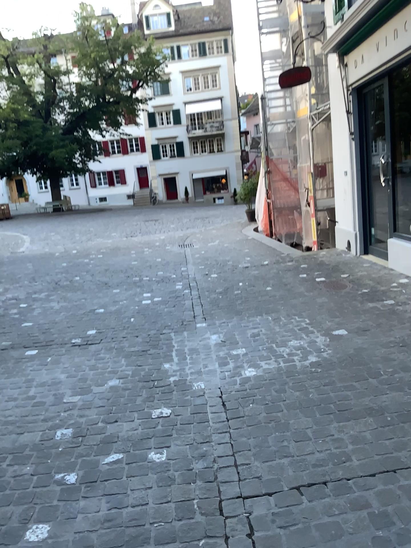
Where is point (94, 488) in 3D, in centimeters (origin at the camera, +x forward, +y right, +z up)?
(209, -51, -101)

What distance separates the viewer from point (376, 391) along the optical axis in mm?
2646

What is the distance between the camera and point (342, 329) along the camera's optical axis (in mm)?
3705

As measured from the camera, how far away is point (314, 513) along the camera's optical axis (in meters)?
1.78

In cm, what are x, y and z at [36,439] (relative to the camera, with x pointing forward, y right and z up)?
(256, -95, -96)

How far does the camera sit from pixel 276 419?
2518mm

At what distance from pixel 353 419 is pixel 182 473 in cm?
94

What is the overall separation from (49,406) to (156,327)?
1563 mm

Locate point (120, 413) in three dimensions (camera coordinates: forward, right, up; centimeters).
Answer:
(276, -51, -88)

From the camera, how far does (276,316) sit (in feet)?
14.1

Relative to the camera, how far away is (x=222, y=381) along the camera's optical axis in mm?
3096

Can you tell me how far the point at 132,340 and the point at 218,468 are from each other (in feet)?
6.74

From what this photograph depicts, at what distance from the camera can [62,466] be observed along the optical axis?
7.45 feet

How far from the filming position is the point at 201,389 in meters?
3.00

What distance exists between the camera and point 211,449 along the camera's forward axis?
2.32 m

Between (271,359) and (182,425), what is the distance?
40.2 inches

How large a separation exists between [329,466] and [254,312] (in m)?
2.50
